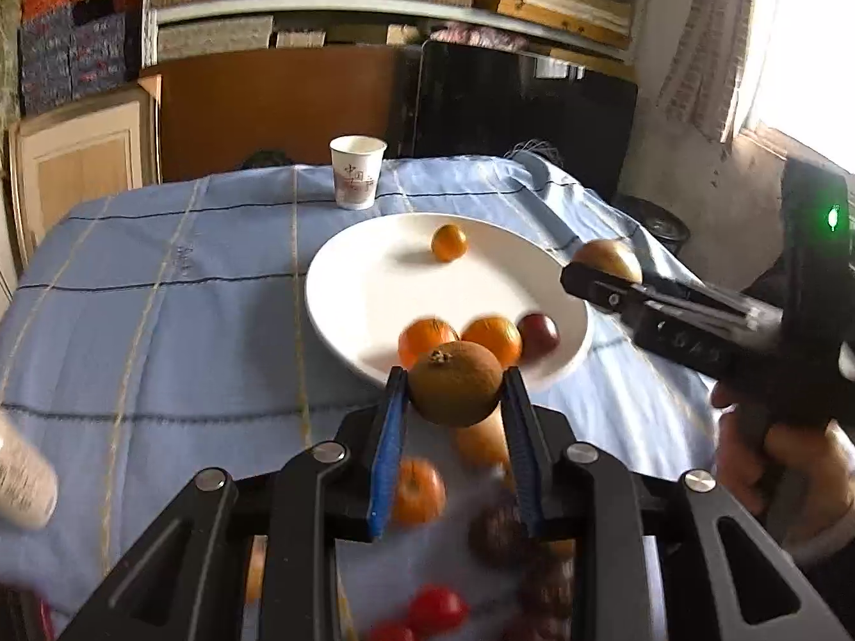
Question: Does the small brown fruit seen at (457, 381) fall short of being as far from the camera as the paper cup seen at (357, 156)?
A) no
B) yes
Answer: B

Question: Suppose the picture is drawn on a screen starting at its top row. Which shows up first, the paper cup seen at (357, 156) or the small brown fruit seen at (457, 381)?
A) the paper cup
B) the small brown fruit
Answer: A

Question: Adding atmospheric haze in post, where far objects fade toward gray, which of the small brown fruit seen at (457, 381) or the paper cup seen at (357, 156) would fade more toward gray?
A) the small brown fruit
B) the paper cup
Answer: B

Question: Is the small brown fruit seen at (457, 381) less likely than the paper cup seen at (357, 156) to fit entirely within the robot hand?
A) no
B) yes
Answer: A

